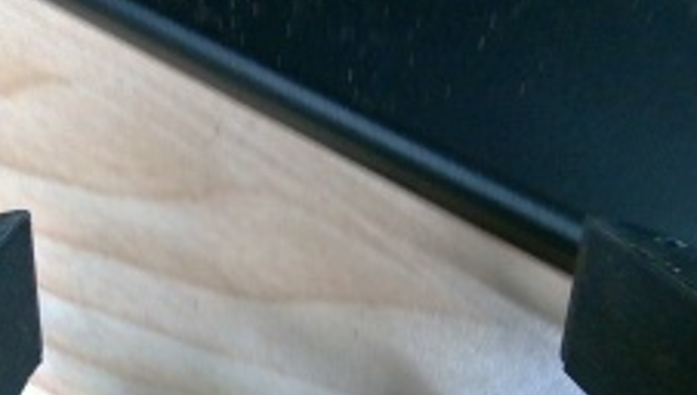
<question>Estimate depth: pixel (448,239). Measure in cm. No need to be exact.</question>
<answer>16 cm.</answer>
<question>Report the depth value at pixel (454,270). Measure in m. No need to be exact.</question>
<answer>0.16 m.</answer>
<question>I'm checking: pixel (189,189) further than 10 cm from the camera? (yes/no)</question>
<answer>Yes.</answer>
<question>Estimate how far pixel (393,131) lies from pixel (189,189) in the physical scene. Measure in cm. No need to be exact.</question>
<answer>5 cm.</answer>
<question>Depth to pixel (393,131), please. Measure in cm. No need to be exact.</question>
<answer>16 cm.</answer>
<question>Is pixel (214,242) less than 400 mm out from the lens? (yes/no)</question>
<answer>Yes.</answer>
